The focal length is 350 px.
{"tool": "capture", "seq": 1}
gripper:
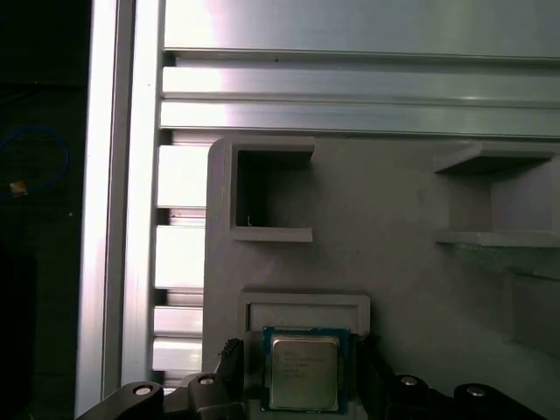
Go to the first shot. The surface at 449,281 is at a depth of 162 millimeters.
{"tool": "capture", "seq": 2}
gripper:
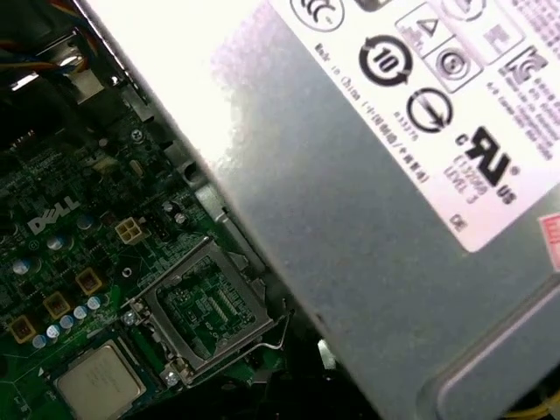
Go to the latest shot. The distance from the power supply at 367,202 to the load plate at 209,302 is 149 millimeters.
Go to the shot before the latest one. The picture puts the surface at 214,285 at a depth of 164 millimeters.
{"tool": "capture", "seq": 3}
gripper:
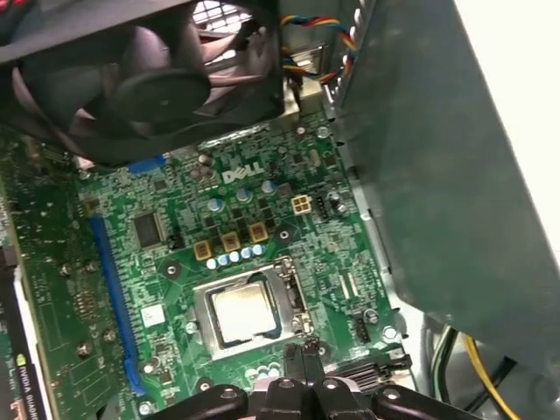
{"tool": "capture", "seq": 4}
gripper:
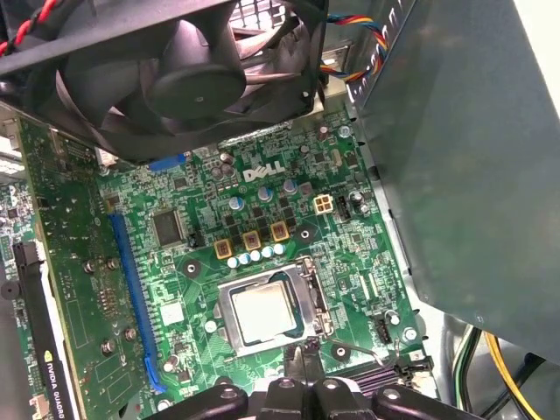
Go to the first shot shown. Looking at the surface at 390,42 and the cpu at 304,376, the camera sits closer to the cpu at 304,376.
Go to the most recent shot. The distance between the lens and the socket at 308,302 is 211 millimeters.
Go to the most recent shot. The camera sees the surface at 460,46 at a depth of 106 millimeters.
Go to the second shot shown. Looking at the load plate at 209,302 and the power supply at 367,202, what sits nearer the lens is the power supply.
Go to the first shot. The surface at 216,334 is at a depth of 162 millimeters.
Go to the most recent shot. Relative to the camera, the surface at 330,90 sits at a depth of 199 millimeters.
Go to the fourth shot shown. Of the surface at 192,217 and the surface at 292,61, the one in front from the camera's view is the surface at 292,61.
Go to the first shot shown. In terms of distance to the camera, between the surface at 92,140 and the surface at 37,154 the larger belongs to the surface at 37,154.
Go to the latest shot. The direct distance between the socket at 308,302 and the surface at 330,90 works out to 126 millimeters.
